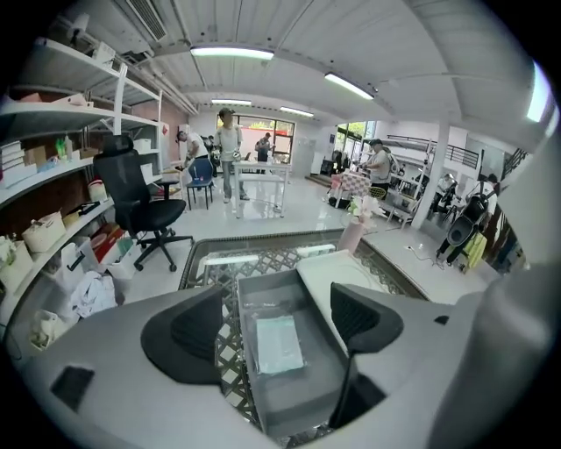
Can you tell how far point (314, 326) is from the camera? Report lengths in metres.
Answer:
Approximately 0.2m
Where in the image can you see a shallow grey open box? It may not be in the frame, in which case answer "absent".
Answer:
(273, 284)
